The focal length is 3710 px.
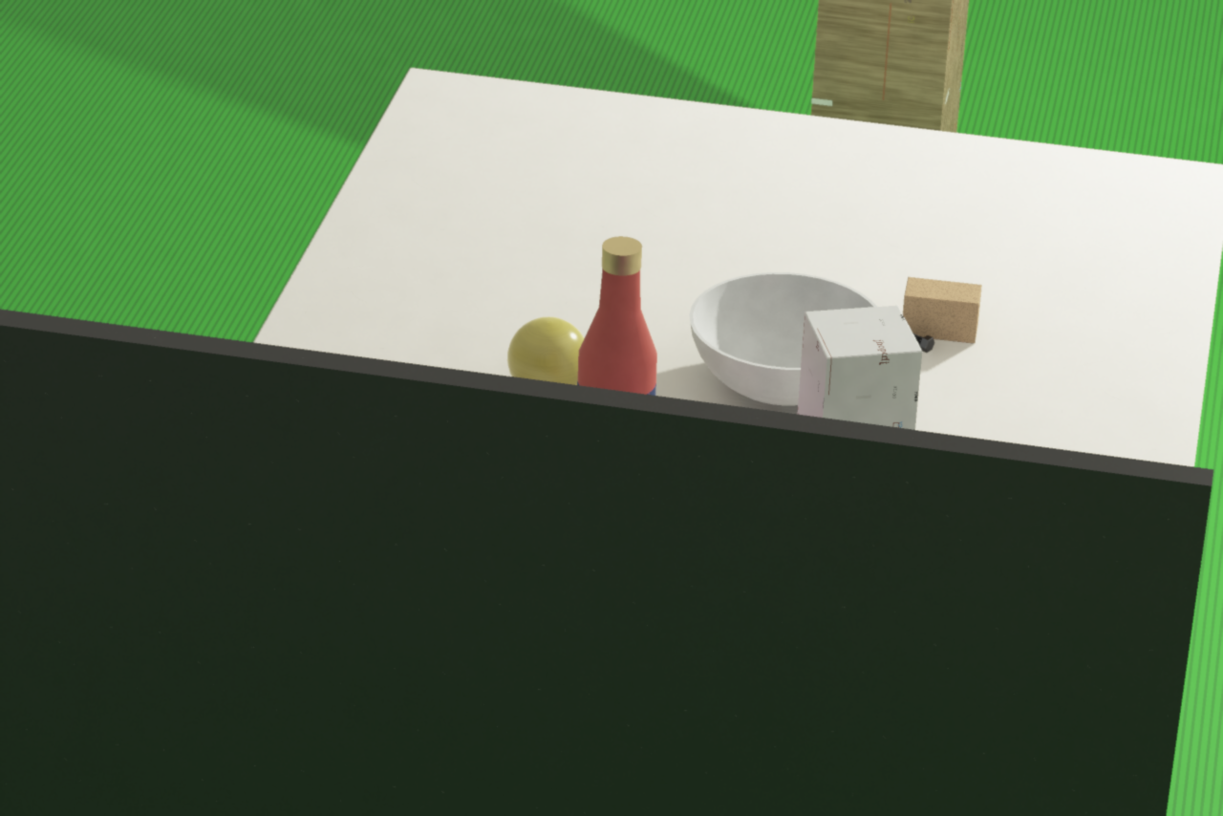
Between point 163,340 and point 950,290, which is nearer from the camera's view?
point 163,340

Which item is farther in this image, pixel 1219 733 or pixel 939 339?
pixel 1219 733

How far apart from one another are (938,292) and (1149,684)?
0.807 meters

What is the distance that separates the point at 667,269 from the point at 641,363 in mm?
429

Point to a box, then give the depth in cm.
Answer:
(942, 309), 310.2 cm

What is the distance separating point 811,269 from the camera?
321.5cm

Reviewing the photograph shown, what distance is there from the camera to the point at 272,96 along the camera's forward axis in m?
5.017

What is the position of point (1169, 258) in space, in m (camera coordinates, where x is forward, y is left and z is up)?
(3.254, -0.489, 0.131)

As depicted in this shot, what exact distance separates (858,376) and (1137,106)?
97.82 inches

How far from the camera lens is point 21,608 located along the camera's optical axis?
98.45 inches

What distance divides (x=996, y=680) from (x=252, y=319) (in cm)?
225.1

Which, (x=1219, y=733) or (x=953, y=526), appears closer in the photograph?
(x=953, y=526)

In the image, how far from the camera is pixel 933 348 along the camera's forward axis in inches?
122.30

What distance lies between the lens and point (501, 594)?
7.928ft

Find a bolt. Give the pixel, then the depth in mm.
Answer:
(925, 342), 3094 mm

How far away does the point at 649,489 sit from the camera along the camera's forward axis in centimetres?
235.2

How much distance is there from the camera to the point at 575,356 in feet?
9.781

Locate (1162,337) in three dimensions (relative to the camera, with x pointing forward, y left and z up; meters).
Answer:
(3.134, -0.465, 0.059)

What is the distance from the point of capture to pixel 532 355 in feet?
9.759
